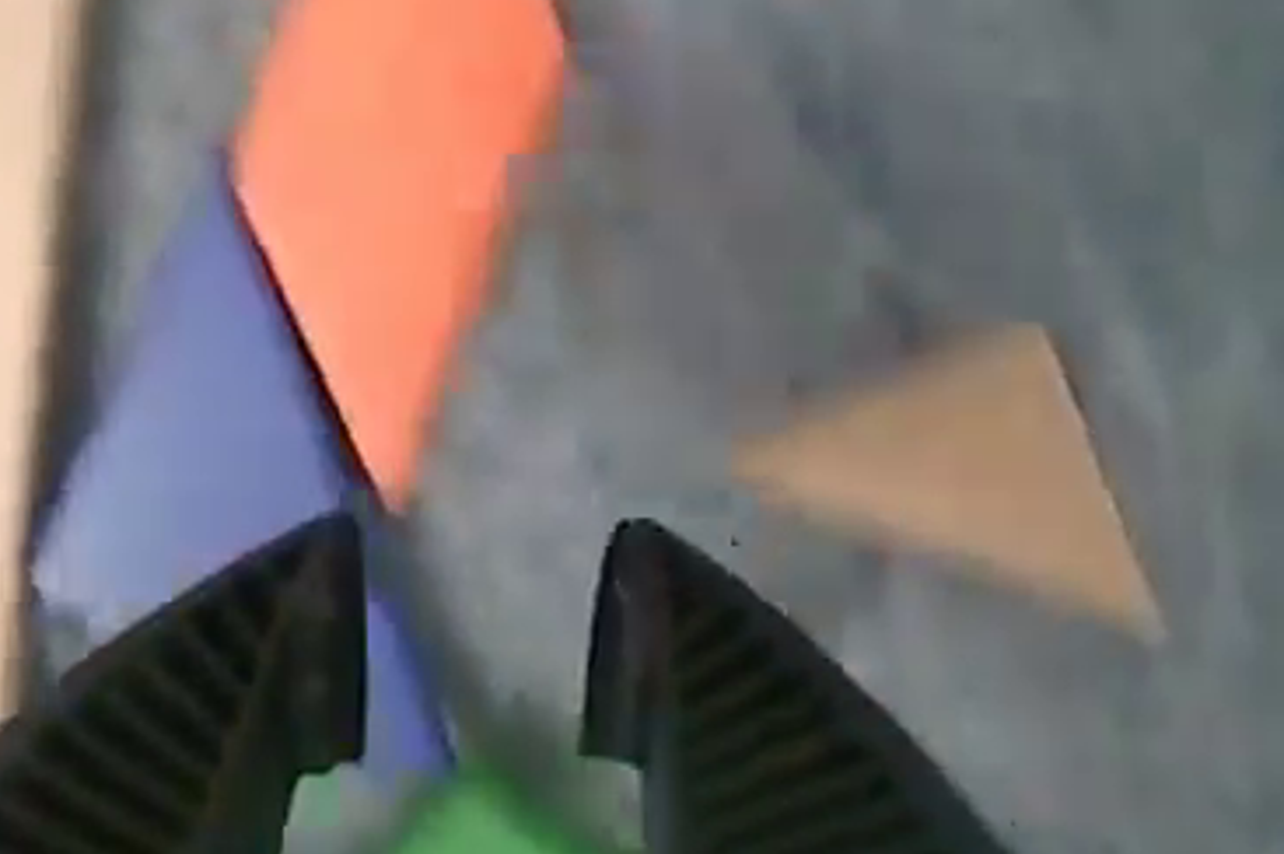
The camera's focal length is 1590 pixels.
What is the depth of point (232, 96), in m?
0.159
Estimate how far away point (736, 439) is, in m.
0.168
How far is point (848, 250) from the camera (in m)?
0.164
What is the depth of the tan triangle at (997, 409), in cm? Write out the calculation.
Physical span ≈ 2.5 cm
Edges: (945, 553), (1028, 327)
Span in pixels = √((1028 - 945)² + (553 - 327)²) = 241 px
Depth = focal length · physical span / span in pixels = 1590 · 2.5 / 241 = 16.5 cm
